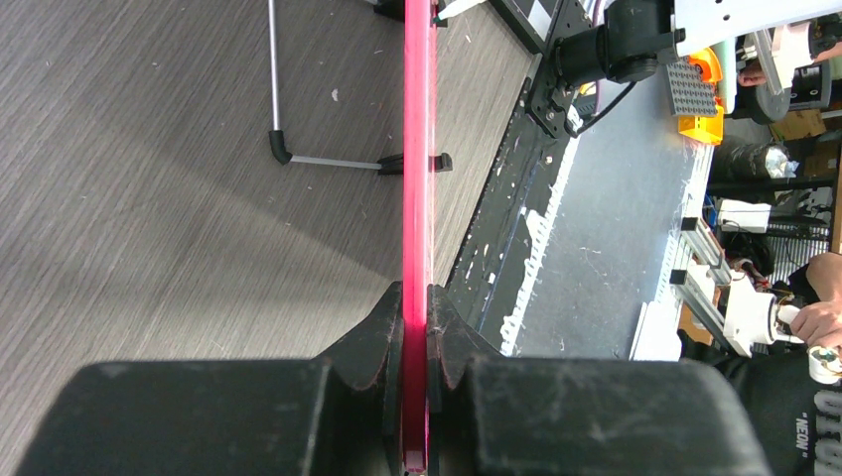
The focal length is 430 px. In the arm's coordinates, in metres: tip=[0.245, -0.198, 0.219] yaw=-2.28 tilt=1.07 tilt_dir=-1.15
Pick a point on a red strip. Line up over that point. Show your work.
Red strip: pixel (419, 39)
Where the gripper would land: (241, 274)
Gap right in the picture ≈ -0.028 m (measured parallel to the ground, though from here the point appears right of the landing spot)
Gap up in the picture ≈ 0.065 m
Picture right, in the arm's axes = (cos(yaw), sin(yaw)) = (cos(-2.28), sin(-2.28)) = (-0.651, -0.759)
Picture up, in the arm's axes = (-sin(yaw), cos(yaw)) = (0.759, -0.651)
Move = gap right · picture right + gap up · picture up = -0.028 · (-0.651, -0.759) + 0.065 · (0.759, -0.651) = (0.068, -0.021) m
Goal = tip + move = (0.245, -0.198) + (0.068, -0.021) = (0.313, -0.219) m
Distance to move = √(0.068² + (-0.021)²) = 0.071 m
Lined up before moving (within 0.02 m)? 0.071 ≥ 0.02, so no
